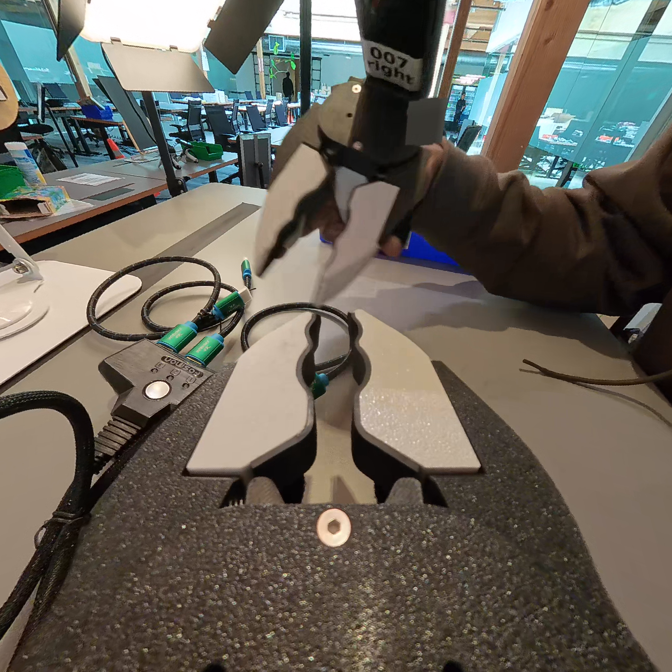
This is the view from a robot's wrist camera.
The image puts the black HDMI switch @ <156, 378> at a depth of 20.6 cm.
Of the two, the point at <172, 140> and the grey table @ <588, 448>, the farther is the point at <172, 140>.
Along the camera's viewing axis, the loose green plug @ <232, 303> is 28.5 cm out.
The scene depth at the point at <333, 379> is 25.9 cm.
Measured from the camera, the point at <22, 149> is 156.0 cm away.
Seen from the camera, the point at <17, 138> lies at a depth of 272.4 cm.
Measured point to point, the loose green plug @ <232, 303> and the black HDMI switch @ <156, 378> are 10.5 cm apart.
